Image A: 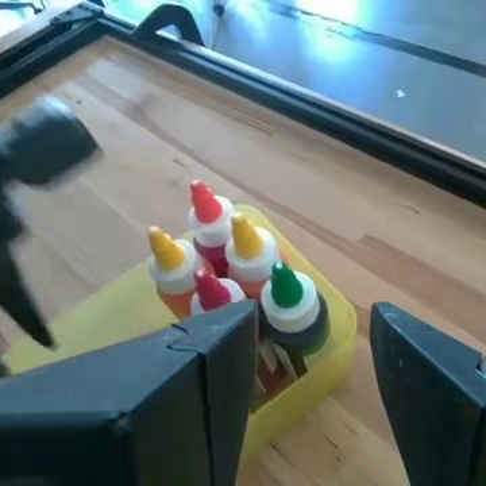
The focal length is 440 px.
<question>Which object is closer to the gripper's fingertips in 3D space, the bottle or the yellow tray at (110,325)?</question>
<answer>The bottle</answer>
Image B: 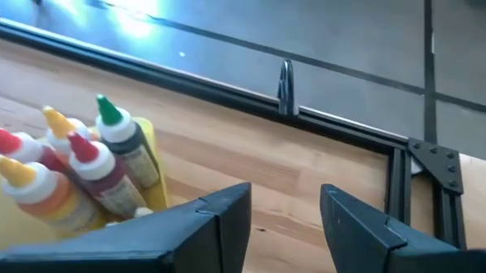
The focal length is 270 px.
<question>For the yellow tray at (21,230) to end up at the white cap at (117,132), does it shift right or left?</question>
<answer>Right</answer>
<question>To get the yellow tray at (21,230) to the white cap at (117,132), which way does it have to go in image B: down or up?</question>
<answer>Up</answer>
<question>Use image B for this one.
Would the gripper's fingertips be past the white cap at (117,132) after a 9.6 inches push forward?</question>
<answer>Yes</answer>
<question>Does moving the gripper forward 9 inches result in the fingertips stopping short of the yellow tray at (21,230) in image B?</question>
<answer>No</answer>
